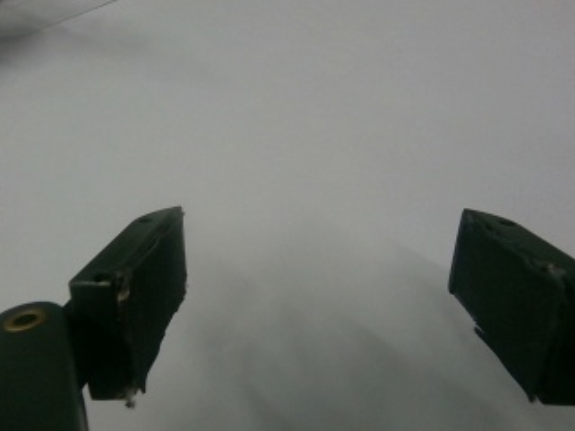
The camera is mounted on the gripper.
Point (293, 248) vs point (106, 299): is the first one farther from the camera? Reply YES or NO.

YES

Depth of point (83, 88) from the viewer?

Approximately 23.2 centimetres

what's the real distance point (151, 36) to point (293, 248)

Approximately 21.4 centimetres

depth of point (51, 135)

Approximately 20.2 centimetres

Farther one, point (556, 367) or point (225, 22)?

Point (225, 22)

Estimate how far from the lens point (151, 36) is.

Approximately 27.8 centimetres

